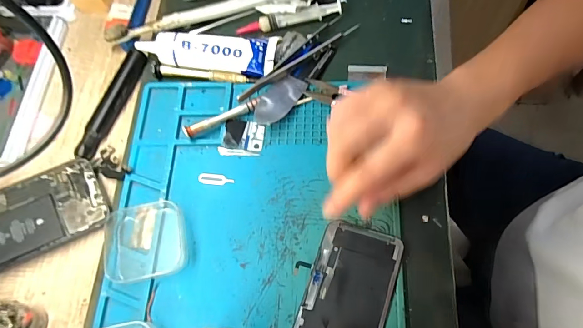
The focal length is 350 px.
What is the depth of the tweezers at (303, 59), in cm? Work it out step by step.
Opposite edges: (238, 98), (358, 25)
Actual size across the line of sight ~ 14.1 cm
Size in the image = sqrt((358 - 238)**2 + (98 - 25)**2) = 140 px
Depth = focal length * actual size / size in the image = 350 * 14.1 / 140 = 35.2 cm
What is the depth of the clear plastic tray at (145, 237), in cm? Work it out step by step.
Opposite edges: (104, 242), (187, 242)
Actual size across the line of sight ~ 7.0 cm
Size in the image = 187 - 104 = 83 px
Depth = focal length * actual size / size in the image = 350 * 7.0 / 83 = 29.5 cm
